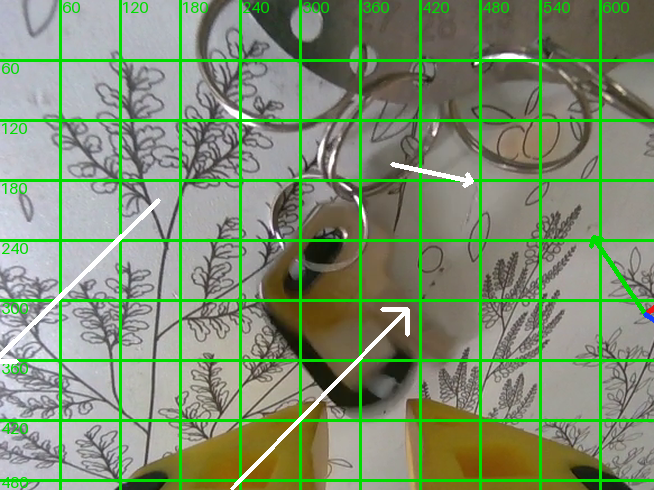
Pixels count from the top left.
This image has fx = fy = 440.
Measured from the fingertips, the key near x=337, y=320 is 2.2 centimeters away.
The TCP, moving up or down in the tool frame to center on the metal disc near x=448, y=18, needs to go 7.6 centimeters up.
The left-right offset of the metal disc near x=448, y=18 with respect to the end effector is 1.3 centimeters right.
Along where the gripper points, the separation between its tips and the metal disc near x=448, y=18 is 0.9 centimeters.
